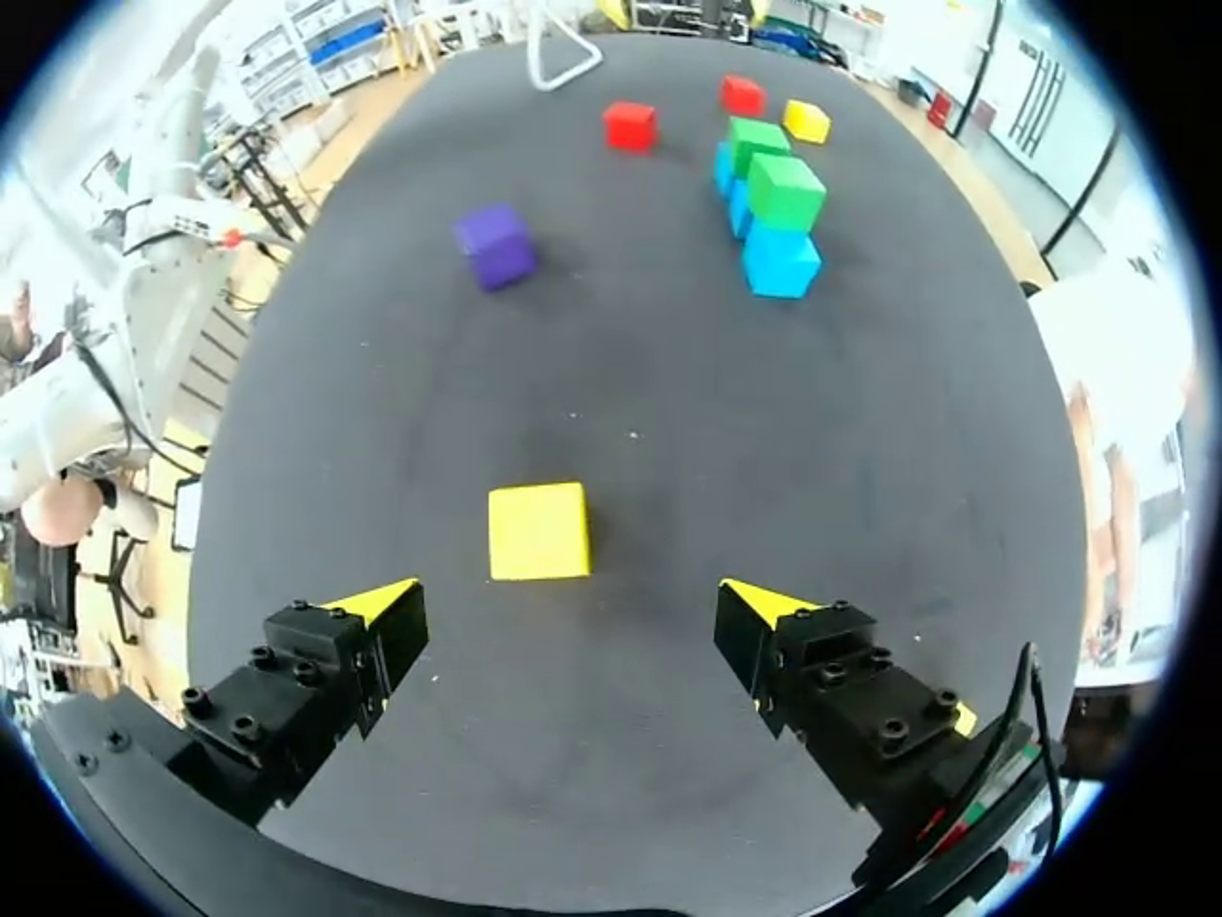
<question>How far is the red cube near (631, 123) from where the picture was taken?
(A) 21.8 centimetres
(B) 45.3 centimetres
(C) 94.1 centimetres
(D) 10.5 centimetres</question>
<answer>A</answer>
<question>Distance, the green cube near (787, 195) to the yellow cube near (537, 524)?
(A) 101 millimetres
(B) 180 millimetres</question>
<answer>B</answer>
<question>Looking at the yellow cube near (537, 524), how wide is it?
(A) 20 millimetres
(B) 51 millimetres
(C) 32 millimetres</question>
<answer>C</answer>
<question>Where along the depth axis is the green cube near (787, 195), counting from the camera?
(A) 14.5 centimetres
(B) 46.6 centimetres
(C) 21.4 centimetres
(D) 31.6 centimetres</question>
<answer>A</answer>
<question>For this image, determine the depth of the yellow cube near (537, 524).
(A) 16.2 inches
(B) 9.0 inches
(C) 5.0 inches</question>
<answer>C</answer>
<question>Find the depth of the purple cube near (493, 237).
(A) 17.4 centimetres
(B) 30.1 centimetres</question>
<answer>A</answer>
